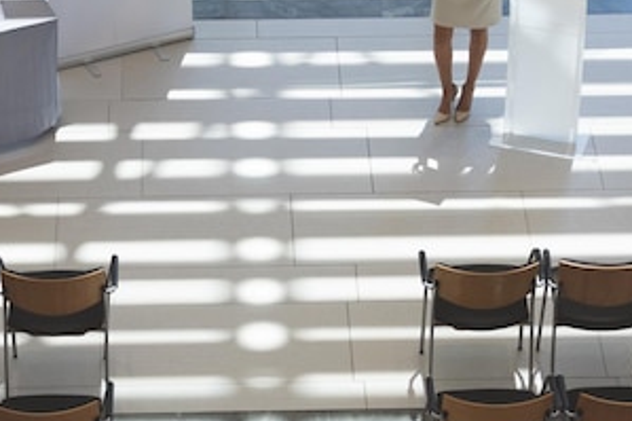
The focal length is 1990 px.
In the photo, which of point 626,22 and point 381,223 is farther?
point 626,22

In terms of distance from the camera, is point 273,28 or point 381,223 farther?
point 273,28

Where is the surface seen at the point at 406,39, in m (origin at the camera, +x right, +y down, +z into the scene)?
(0.56, -1.05, 12.23)

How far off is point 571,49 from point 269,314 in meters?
2.33

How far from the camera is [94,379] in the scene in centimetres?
921

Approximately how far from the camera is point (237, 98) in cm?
1158

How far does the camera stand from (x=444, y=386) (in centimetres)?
923

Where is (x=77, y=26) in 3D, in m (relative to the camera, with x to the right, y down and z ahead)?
(-1.41, -1.09, 11.73)

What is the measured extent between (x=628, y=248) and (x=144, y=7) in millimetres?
3416

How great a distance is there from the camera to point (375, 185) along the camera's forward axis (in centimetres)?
1071

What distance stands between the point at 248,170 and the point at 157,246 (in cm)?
91

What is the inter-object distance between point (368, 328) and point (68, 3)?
3.20m

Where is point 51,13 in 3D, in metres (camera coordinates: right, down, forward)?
(-1.45, -1.08, 10.87)

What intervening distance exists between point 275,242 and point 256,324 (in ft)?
2.38

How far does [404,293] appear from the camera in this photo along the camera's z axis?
983 centimetres

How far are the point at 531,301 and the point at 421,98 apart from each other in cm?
256

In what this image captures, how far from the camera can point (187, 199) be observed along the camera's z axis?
34.7 feet

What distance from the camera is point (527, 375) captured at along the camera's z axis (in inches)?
366

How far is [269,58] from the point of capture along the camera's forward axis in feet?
39.4

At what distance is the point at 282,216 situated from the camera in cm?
1043

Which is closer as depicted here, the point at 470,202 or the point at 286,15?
the point at 470,202
